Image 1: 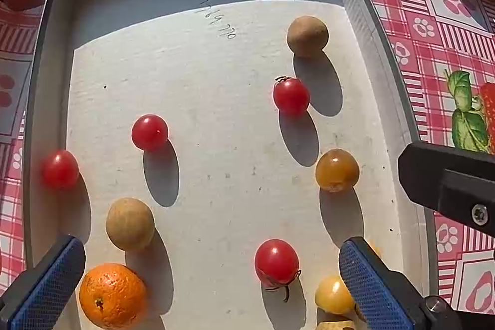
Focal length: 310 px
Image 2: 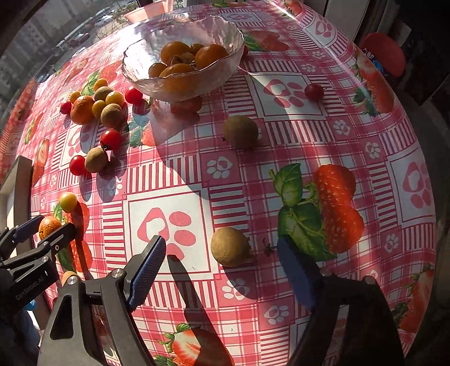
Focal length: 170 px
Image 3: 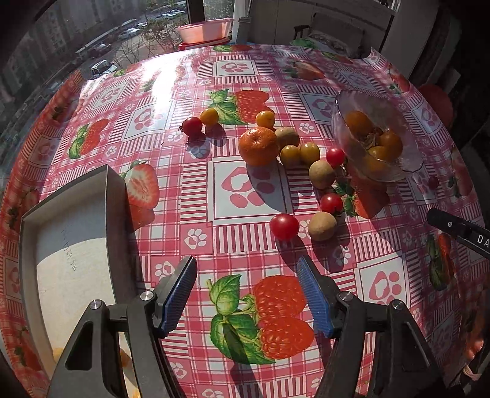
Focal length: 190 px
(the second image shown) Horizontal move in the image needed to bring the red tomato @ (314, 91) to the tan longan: left.
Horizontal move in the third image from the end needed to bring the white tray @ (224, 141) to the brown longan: left.
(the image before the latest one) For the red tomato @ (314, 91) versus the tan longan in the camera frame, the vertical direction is up.
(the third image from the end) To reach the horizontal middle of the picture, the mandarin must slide right.
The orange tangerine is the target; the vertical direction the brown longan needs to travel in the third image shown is up.
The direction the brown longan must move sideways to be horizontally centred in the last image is left.
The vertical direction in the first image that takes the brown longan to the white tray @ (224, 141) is up.
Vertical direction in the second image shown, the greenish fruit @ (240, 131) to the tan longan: down.
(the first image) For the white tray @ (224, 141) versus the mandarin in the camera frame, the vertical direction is up.
